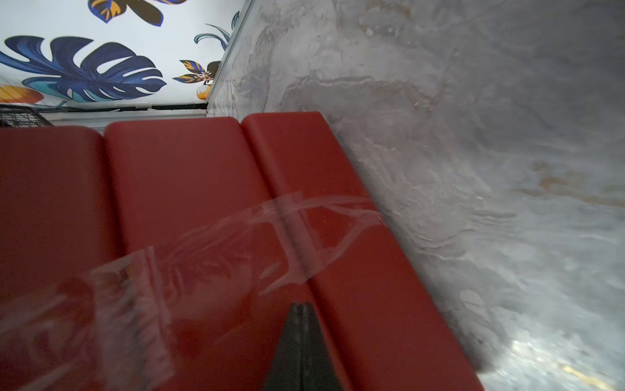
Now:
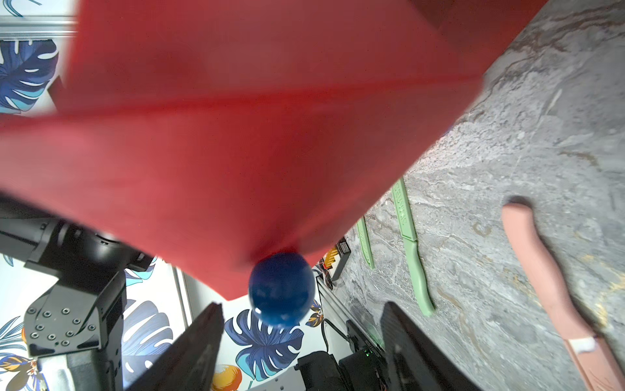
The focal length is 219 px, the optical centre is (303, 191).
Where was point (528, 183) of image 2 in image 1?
out of view
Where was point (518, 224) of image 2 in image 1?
out of view
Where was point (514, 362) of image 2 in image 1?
out of view
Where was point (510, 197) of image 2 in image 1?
out of view
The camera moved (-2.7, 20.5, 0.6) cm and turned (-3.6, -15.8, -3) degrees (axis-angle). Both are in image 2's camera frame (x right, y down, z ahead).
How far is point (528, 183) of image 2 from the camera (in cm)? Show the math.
Same point in image 1: out of view, so can't triangulate
Estimated depth ≈ 15.6 cm
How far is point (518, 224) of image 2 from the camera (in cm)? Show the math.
Same point in image 1: out of view, so can't triangulate
Estimated depth ≈ 15.8 cm
